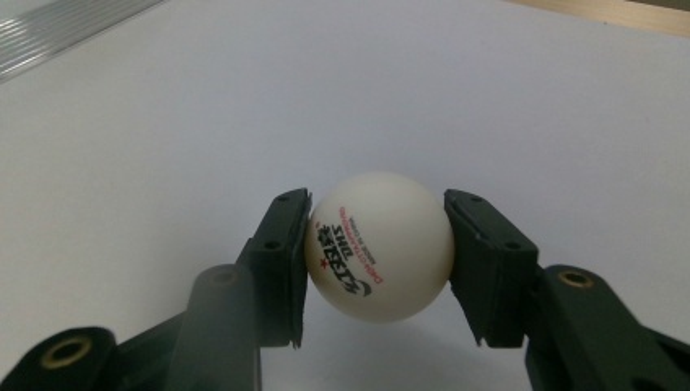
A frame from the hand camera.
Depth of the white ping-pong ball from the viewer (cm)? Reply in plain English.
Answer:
The camera is 7.3 centimeters from the white ping-pong ball.
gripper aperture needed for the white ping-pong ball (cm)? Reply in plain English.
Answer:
Probably around 3.3 centimeters.
